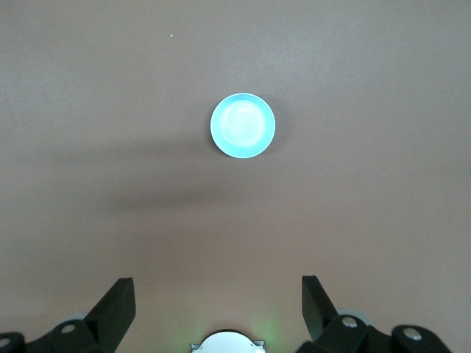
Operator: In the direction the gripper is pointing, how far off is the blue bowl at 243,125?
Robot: 420 millimeters.
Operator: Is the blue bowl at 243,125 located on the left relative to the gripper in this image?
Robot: no
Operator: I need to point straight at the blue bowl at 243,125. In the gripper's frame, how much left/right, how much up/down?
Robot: Right 26 millimeters, up 116 millimeters.
